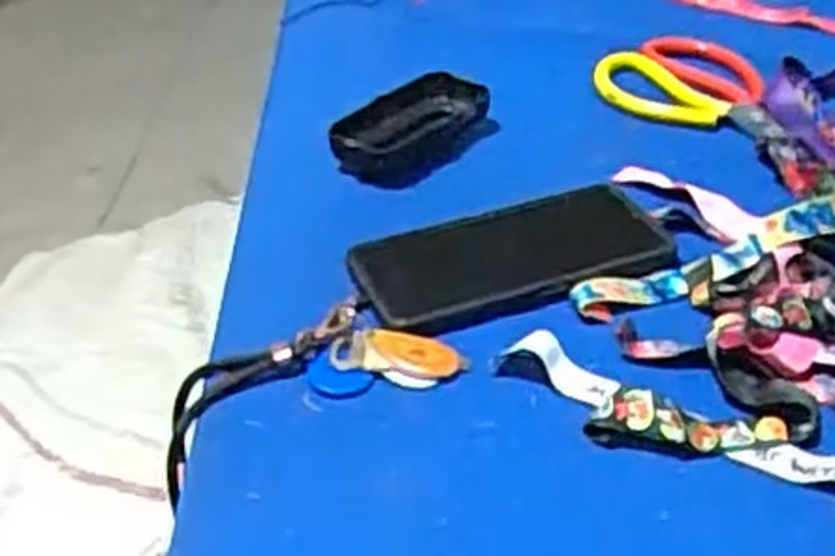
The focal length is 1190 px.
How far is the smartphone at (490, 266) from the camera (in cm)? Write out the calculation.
Edge pixels: (358, 299), (661, 225)
Real span across the line of sight ≈ 16.4 cm
Span in the image = √((661 − 358)² + (299 − 225)²) = 312 px
Distance from the camera = focal length × real span / span in the image = 1190 × 16.4 / 312 = 62.6 cm
